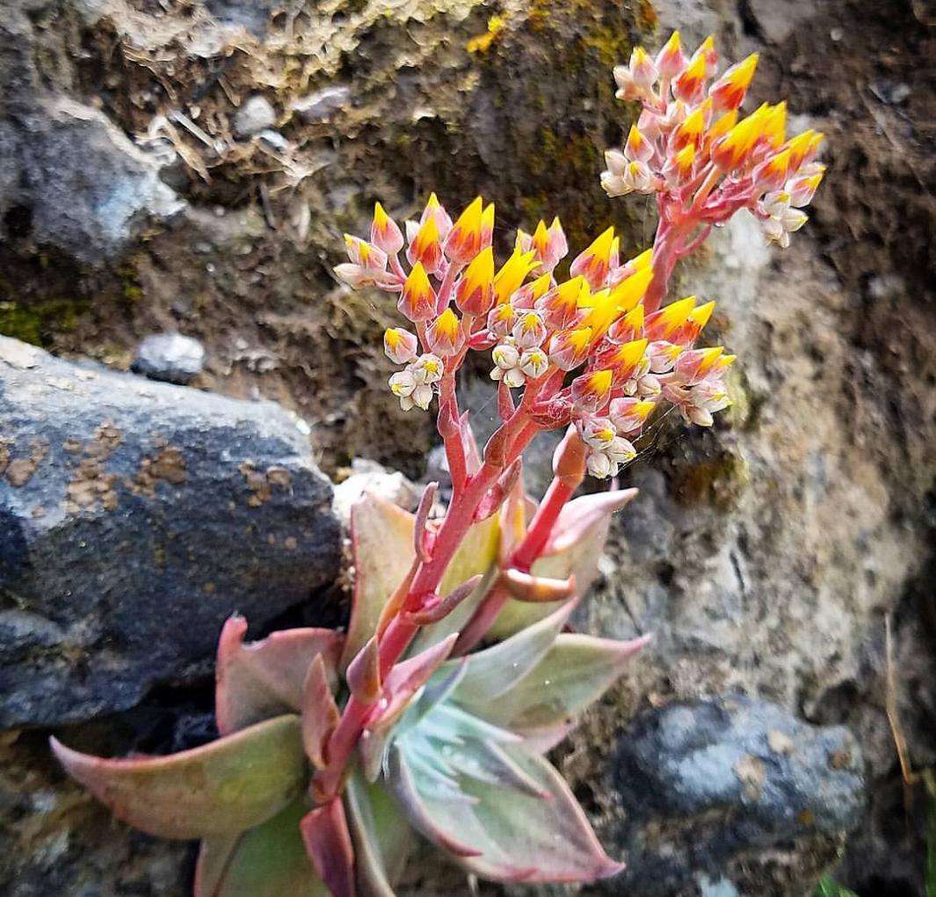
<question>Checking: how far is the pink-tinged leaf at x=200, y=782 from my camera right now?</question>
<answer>roughly 27.8 centimeters</answer>
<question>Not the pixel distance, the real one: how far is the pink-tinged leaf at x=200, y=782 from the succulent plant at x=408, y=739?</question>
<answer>roughly 4.7 centimeters</answer>
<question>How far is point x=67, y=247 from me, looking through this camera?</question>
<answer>roughly 30.1 centimeters</answer>
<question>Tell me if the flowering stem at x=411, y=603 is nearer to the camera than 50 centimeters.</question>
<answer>yep</answer>
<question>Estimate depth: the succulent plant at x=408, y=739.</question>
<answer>roughly 29.7 centimeters</answer>
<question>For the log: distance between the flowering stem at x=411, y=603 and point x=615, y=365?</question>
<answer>roughly 6.6 centimeters</answer>
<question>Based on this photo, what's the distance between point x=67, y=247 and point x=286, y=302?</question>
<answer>roughly 5.5 centimeters</answer>
